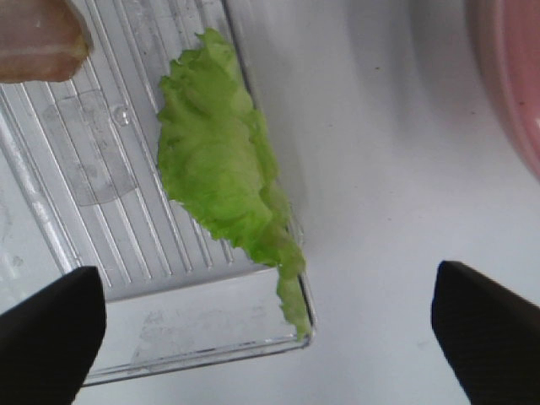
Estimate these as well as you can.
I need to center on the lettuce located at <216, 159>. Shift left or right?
left
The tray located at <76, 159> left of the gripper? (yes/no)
yes
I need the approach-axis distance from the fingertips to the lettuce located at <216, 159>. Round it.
8 centimetres
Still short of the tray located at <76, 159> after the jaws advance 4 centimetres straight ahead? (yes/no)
yes
